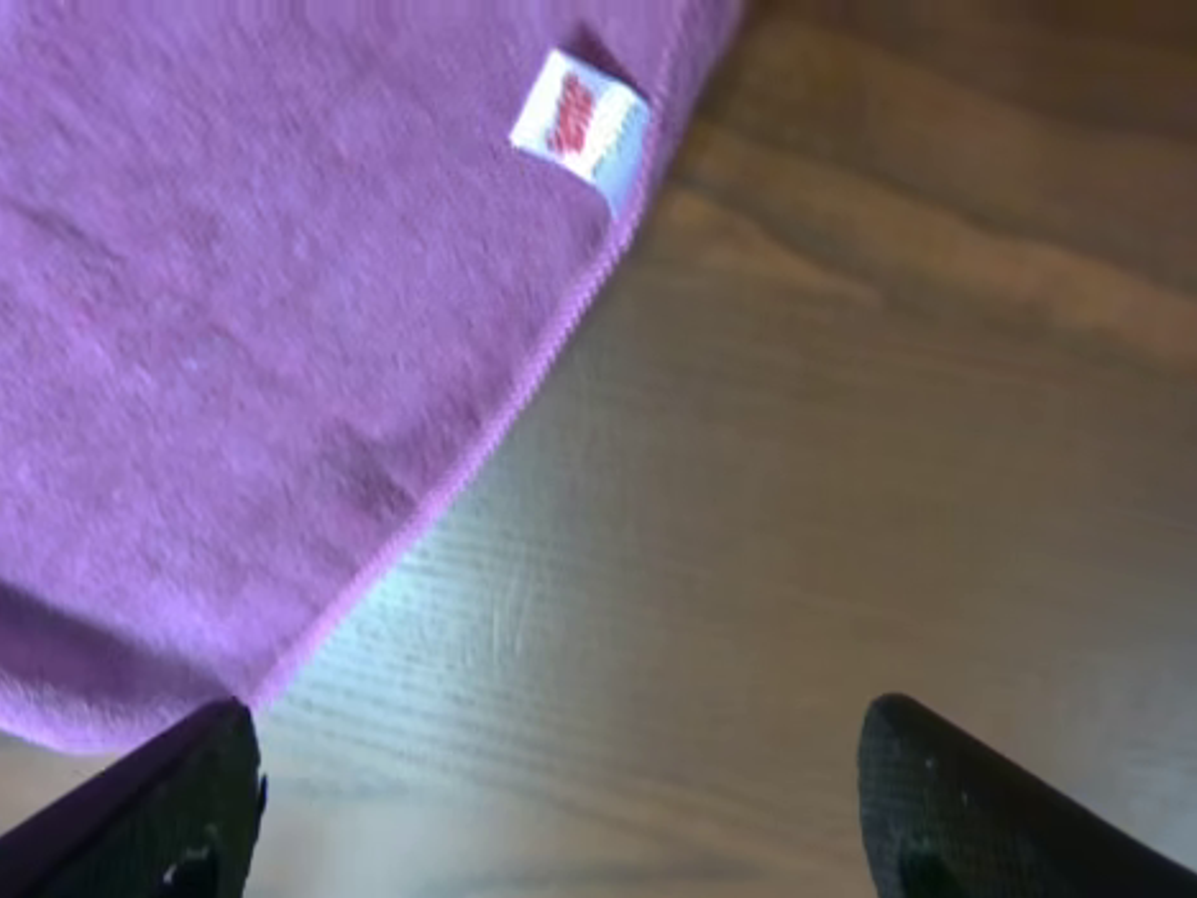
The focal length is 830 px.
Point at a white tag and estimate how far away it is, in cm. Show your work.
Position in the image: (586, 116)
Opposite edges: (524, 102), (641, 160)
Apparent span = √((641 - 524)² + (160 - 102)²) = 131 px
True span ≈ 2.8 cm
Distance from the camera = focal length · true span / apparent span = 830 · 2.8 / 131 = 17.7 cm
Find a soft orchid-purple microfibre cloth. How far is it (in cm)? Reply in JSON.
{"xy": [172, 269], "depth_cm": 20.0}
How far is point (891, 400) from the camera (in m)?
0.200
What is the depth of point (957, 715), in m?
0.233
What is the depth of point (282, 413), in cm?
21.4
